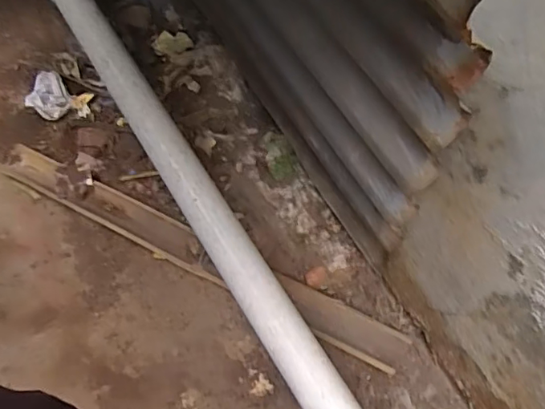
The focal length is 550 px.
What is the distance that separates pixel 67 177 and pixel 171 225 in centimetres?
17.7

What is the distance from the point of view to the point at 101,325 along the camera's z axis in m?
0.718

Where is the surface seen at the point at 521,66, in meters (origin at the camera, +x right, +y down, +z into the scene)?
(0.150, -0.083, 0.331)

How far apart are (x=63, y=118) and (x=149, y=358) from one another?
427mm

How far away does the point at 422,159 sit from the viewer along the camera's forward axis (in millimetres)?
482

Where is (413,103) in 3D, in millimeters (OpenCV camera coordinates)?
(115, -82, 445)

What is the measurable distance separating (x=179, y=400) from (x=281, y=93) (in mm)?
419

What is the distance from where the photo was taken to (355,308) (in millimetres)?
701

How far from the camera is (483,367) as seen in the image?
55.9 centimetres

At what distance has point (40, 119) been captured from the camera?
885mm

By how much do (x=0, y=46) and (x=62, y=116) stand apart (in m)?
0.223

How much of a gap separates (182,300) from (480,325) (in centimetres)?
38.2

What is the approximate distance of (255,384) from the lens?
0.676 metres

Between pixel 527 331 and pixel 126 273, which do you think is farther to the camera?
pixel 126 273

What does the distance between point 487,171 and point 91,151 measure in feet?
2.039

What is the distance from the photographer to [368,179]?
573 mm

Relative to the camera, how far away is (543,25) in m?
0.304

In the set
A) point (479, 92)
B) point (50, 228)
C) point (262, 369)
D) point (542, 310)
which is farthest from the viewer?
point (50, 228)

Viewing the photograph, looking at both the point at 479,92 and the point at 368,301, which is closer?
the point at 479,92

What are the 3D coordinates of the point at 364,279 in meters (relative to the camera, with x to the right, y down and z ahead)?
(0.121, 0.099, 0.722)

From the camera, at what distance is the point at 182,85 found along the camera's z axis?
84.2 centimetres

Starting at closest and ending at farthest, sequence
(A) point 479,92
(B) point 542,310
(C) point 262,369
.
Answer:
1. (A) point 479,92
2. (B) point 542,310
3. (C) point 262,369

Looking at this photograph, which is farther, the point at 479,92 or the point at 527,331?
the point at 527,331
